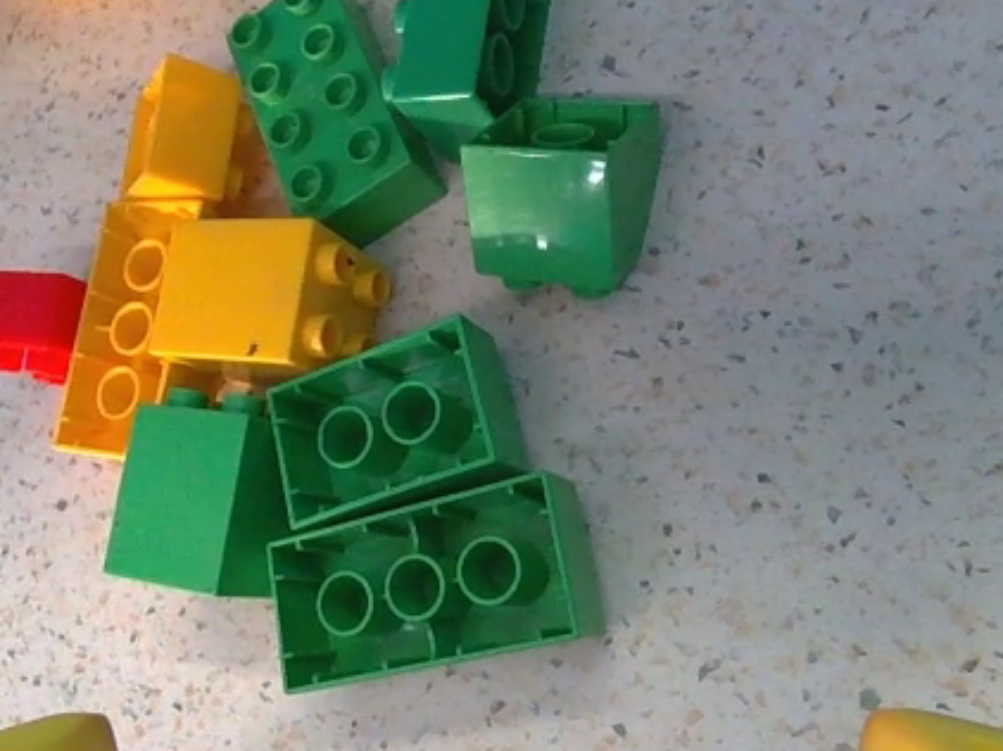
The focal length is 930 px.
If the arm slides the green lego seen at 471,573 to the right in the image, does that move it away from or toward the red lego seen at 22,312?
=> Away from.
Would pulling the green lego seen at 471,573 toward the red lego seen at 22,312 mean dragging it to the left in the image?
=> Yes.
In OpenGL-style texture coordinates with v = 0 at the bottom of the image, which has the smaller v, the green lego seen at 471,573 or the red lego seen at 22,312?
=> The green lego.
